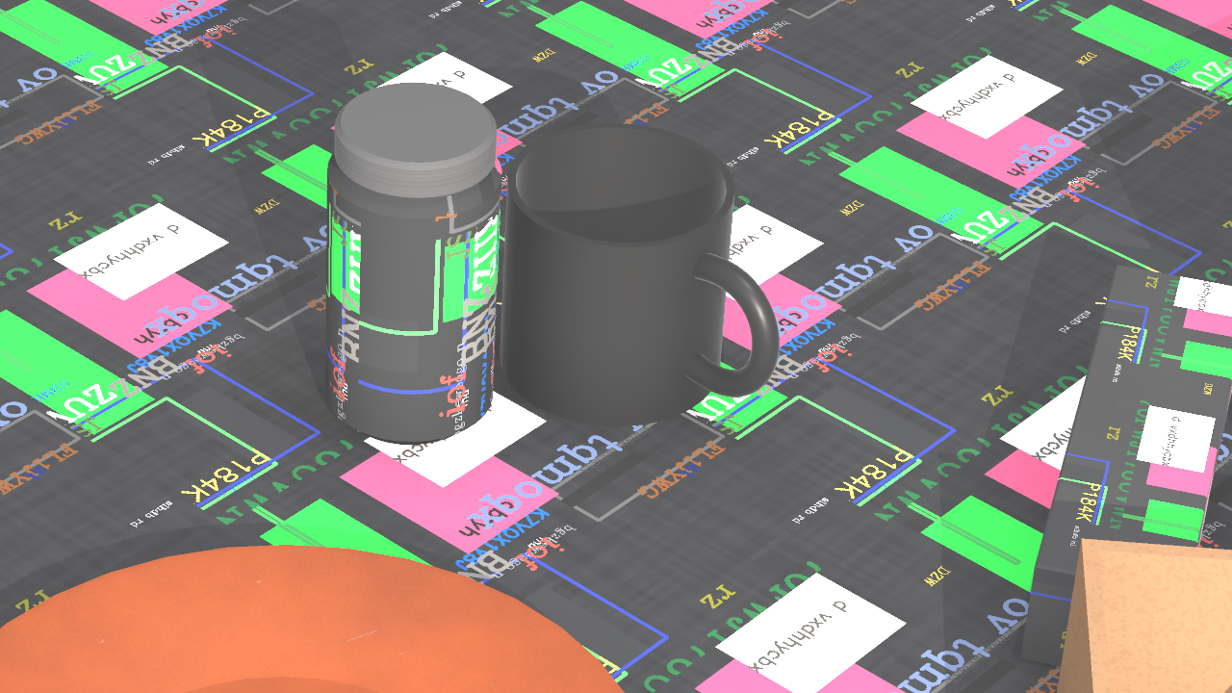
3D distance between the box near (x=1137, y=436) and the point at (x=1188, y=492)	0.03 meters.
the box near (x=1137, y=436) observed depth	1.28 meters.
the point at (x=629, y=136) camera range	1.36 meters.
point-to-point distance the mug near (x=624, y=298)–the jar near (x=412, y=263)	0.08 meters.
